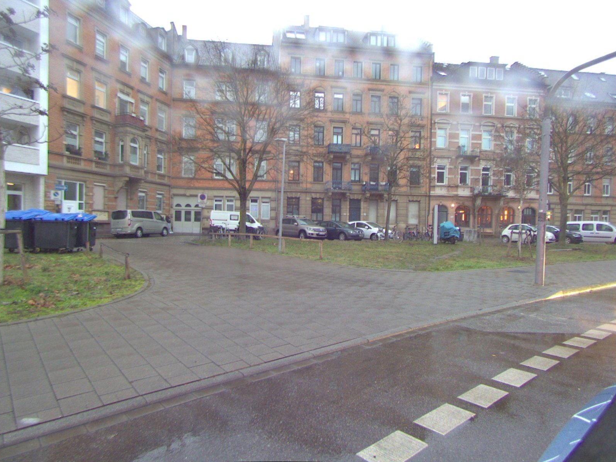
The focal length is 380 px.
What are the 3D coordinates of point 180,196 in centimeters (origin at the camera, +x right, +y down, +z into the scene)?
(-1241, -328, 3643)

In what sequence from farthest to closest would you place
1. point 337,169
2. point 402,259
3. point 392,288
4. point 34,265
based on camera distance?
point 337,169, point 402,259, point 34,265, point 392,288

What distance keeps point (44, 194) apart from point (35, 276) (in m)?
18.7

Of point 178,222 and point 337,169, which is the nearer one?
point 178,222

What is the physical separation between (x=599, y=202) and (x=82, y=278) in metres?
52.2

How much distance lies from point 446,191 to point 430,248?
22.2 metres

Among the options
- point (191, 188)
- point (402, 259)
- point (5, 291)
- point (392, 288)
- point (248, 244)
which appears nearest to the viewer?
point (5, 291)

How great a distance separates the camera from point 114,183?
95.0 ft

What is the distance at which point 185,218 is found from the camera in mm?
36604

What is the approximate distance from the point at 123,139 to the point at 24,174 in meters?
7.57

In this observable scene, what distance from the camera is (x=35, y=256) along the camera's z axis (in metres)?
12.2

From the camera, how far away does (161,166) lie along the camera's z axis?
3523cm

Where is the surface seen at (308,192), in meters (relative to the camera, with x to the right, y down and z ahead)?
(0.03, -3.71, 38.49)

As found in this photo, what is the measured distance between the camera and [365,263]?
12388 millimetres

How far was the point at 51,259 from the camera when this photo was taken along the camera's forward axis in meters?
11.1

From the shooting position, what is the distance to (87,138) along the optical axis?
26.4m

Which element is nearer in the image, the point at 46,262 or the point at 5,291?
the point at 5,291

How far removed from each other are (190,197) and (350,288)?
31170 millimetres

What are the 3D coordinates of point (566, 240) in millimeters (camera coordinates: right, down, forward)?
(16697, 601, 26102)

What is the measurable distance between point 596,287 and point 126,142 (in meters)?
29.2

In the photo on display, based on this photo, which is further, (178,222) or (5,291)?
(178,222)

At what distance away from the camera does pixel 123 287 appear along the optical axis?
24.7 feet

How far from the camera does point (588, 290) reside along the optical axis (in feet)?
34.5
